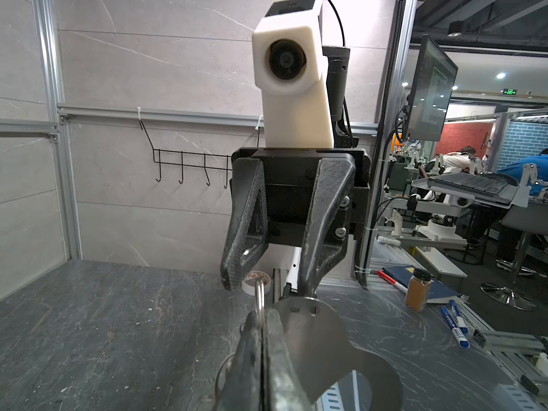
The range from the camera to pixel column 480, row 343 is 597 mm.
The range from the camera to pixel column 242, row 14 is 637 mm.
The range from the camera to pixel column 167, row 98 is 697 mm.
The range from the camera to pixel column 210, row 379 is 453 mm.
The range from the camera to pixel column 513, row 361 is 568 mm.
